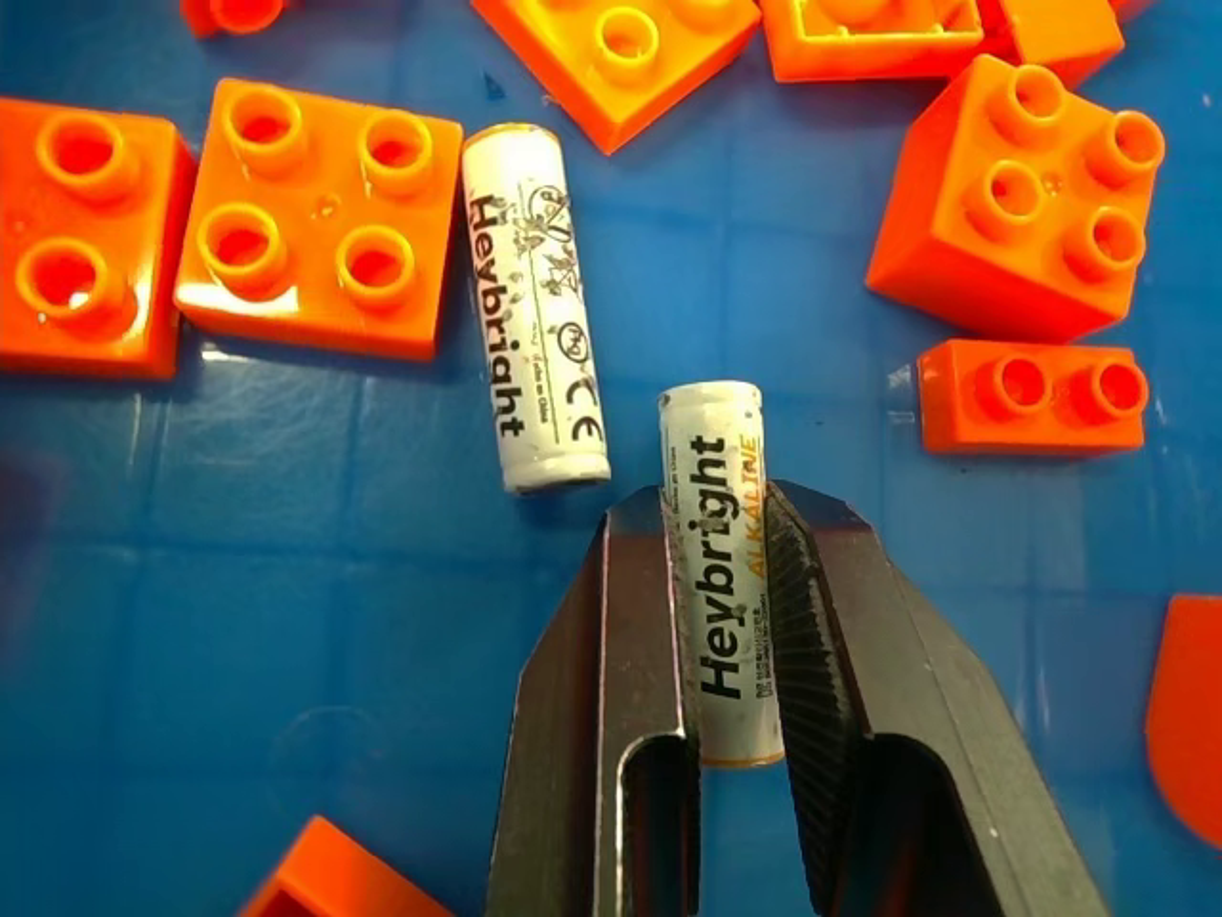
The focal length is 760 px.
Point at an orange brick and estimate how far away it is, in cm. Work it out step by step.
Position in the image: (316, 247)
Opposite edges: (193, 201), (448, 239)
Size in the image = sqrt((448 - 193)**2 + (239 - 201)**2) = 258 px
Actual size ~ 3.1 cm
Depth = focal length * actual size / size in the image = 760 * 3.1 / 258 = 9.1 cm
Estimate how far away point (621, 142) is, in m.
0.115
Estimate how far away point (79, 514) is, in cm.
9.5
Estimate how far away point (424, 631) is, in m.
0.102
